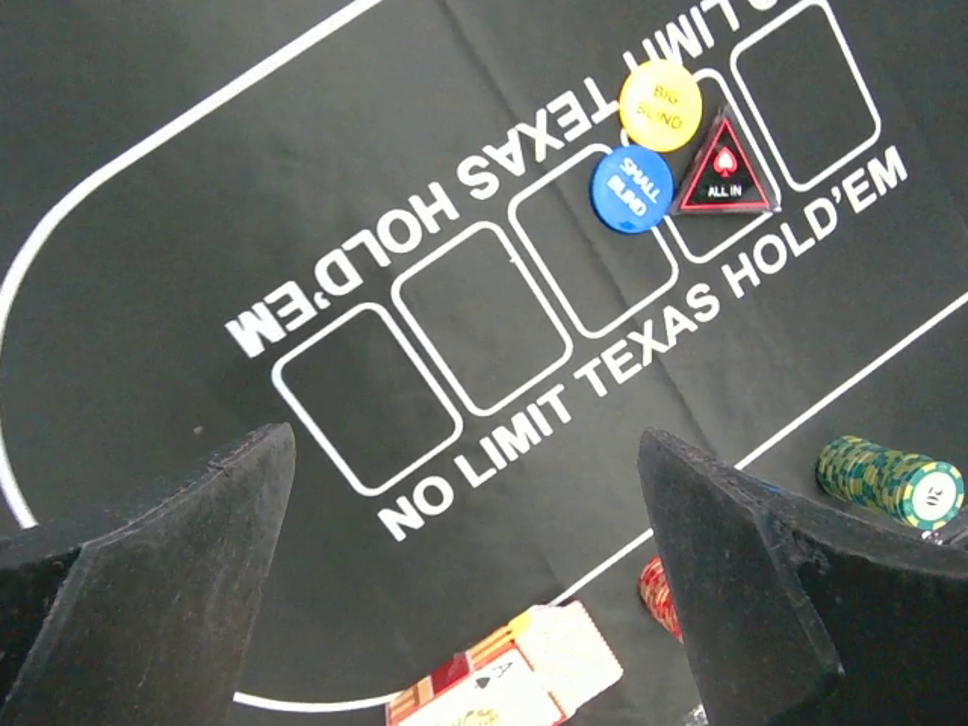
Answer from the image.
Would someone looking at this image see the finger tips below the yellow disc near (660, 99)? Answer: yep
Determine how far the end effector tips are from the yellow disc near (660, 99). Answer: 27.3 centimeters
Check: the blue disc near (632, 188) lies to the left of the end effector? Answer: nope
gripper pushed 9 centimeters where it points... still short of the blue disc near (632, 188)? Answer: yep
